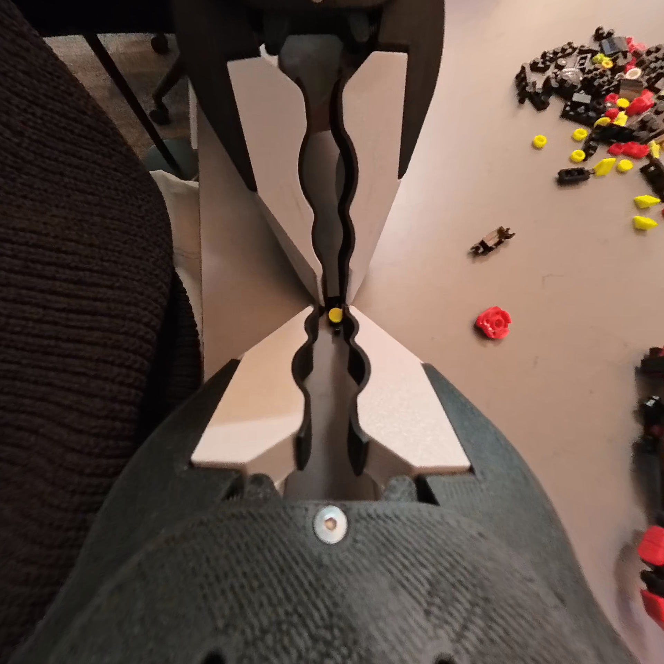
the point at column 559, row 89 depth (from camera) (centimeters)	20.2
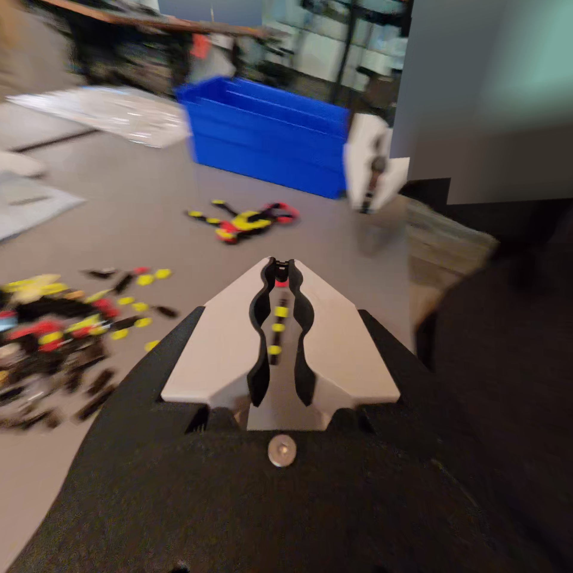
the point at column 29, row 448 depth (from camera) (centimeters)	14.9
